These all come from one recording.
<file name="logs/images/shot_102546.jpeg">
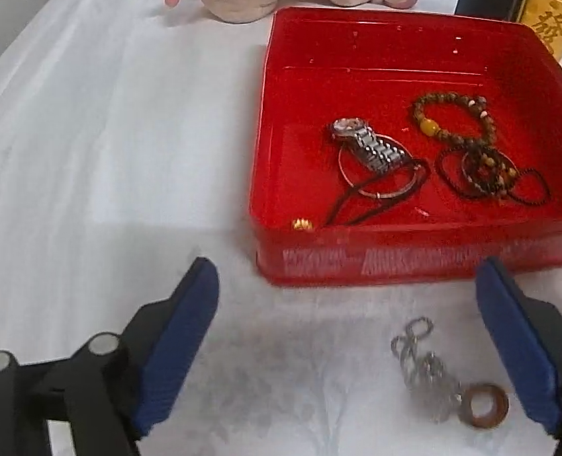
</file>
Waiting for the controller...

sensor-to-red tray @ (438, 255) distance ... 214 mm
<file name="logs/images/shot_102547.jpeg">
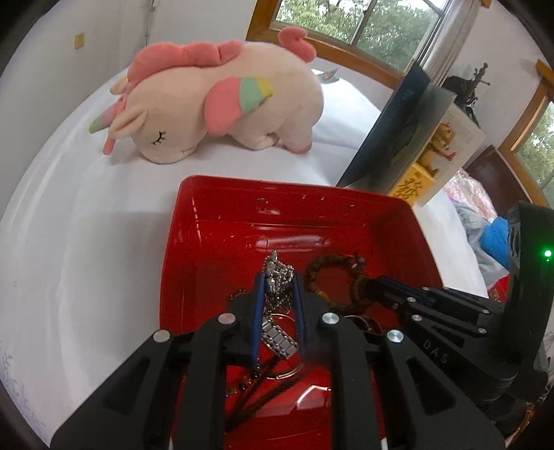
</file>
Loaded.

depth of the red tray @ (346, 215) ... 238 mm
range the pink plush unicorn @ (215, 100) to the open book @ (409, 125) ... 243 mm
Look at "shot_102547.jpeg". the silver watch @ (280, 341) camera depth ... 155 mm
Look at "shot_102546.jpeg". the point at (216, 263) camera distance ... 263 mm
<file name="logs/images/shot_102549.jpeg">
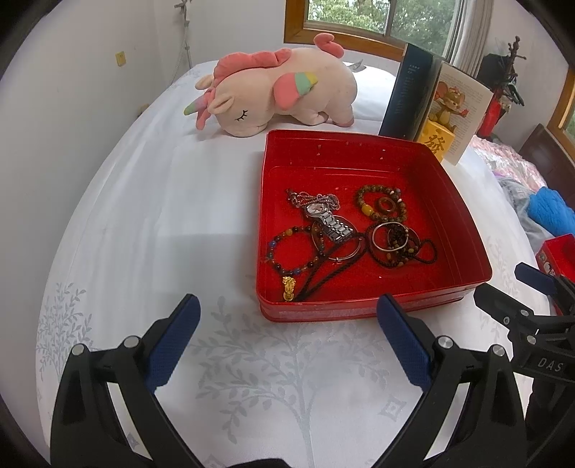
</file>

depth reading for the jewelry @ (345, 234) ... 238 mm
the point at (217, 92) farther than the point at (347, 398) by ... 112 mm
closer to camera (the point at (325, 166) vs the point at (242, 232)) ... The point at (242, 232)
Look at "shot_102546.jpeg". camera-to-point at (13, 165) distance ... 320 mm
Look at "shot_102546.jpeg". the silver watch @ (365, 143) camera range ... 292 mm
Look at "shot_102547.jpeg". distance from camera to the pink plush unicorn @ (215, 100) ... 179 mm
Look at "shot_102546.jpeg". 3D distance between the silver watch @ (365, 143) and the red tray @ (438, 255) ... 114 mm
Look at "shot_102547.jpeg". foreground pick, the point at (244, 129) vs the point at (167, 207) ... The point at (167, 207)
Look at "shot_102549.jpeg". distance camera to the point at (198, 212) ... 275 mm
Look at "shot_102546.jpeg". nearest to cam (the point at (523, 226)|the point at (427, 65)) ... The point at (523, 226)
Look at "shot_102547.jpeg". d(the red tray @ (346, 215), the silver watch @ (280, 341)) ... 156 mm
